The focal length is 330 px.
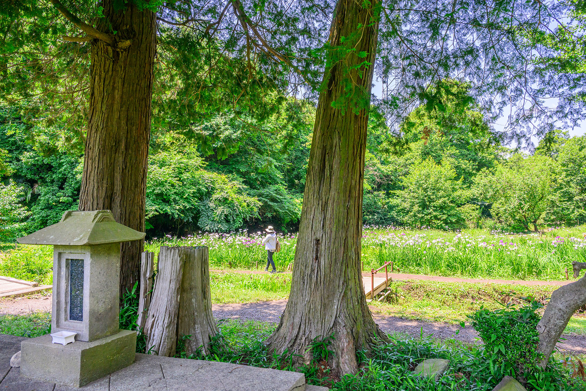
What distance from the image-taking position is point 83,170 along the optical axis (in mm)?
4090

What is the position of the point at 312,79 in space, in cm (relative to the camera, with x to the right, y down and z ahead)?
(32, -189, 533)

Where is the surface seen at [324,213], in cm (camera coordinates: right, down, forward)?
(35, 20, 364)

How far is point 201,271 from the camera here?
3.62 meters

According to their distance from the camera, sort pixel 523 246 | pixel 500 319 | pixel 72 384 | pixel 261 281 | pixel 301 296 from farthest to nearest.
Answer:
pixel 523 246 → pixel 261 281 → pixel 301 296 → pixel 500 319 → pixel 72 384

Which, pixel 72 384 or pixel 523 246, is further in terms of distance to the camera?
pixel 523 246

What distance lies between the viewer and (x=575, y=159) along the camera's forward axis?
19859mm

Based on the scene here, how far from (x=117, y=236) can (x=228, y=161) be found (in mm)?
17631

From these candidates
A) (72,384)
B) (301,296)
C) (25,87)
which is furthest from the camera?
(25,87)

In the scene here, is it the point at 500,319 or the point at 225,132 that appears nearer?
the point at 500,319

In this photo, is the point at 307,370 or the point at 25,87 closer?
the point at 307,370

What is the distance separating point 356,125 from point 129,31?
3.15 m

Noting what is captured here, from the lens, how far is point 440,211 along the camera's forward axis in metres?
22.2

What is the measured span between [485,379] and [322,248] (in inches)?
75.5

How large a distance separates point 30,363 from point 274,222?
18893mm

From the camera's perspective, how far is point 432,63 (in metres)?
4.60

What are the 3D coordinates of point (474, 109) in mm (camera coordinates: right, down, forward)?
(3063, -1442, 5516)

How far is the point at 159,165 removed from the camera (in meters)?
15.4

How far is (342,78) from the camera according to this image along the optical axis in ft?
11.8

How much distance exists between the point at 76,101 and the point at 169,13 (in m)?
2.99

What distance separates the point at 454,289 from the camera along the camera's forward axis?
25.3 feet

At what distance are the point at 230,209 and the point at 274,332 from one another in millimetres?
12730

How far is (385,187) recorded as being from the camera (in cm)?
2708
